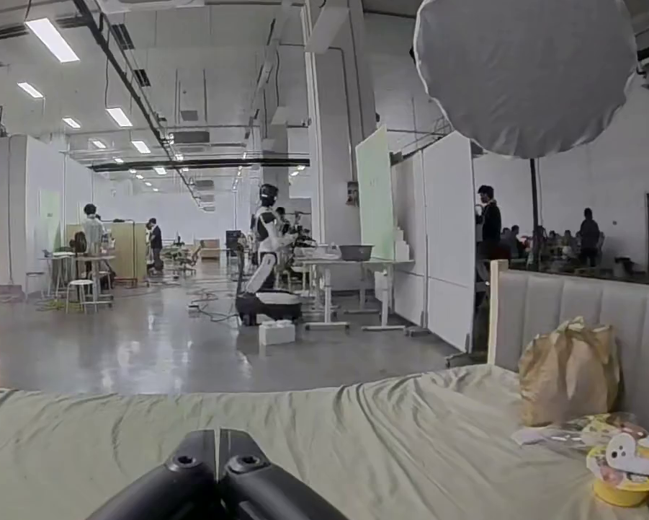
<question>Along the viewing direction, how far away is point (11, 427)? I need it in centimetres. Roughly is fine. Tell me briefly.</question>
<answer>Roughly 78 cm.</answer>
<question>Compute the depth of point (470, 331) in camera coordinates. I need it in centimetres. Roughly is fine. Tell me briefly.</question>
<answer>Estimated at 309 cm.</answer>
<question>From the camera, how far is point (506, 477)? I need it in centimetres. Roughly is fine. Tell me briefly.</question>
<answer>Estimated at 75 cm.</answer>
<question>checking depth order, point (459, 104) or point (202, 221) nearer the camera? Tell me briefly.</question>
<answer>The nearer one is point (459, 104).</answer>
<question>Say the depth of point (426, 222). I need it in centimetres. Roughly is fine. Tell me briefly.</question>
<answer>Roughly 391 cm from the viewpoint.</answer>
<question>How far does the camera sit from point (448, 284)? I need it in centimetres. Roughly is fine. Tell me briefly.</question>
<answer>Maybe 350 cm.</answer>
